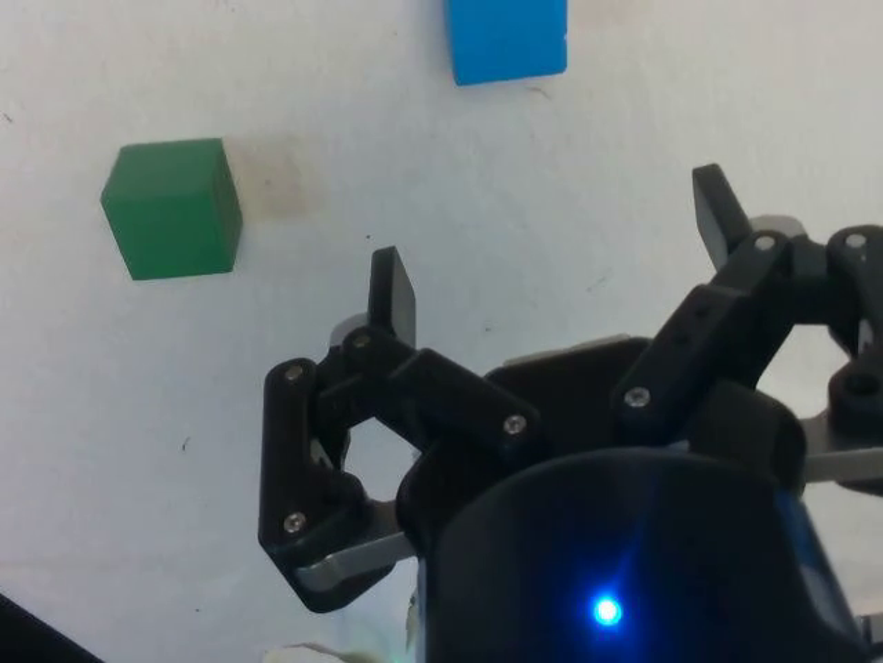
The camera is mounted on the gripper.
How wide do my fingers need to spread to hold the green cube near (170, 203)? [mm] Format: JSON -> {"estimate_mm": 67}
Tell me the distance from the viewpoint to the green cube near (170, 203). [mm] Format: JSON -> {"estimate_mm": 393}
